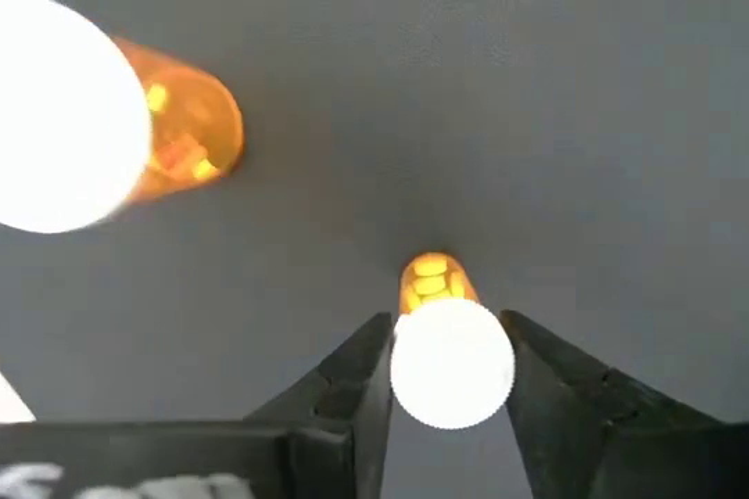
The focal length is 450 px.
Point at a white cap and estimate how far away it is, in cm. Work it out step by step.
Position in the image: (451, 354)
Endpoints: (452, 298), (452, 429)
Size in the image = 429 − 298 = 131 px
Real size ≈ 2.6 cm
Depth = focal length × real size ÷ size in the image = 450 × 2.6 ÷ 131 = 8.9 cm
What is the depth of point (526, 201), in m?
0.155
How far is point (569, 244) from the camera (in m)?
0.158
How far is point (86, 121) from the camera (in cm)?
8.6
